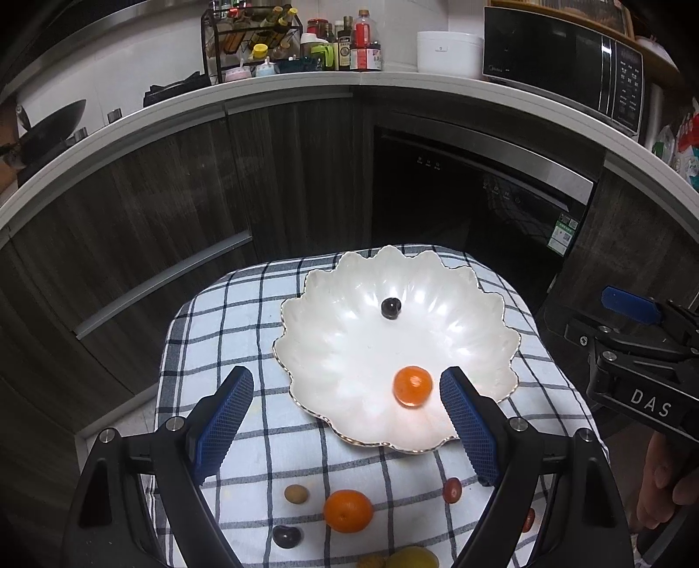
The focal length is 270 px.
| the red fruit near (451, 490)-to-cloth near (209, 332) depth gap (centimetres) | 16 |
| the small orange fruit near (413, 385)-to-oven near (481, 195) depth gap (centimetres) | 26 |
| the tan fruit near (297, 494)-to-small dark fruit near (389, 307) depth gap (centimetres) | 16 |
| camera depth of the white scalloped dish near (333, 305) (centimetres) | 37 |
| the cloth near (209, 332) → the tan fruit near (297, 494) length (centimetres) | 26 |
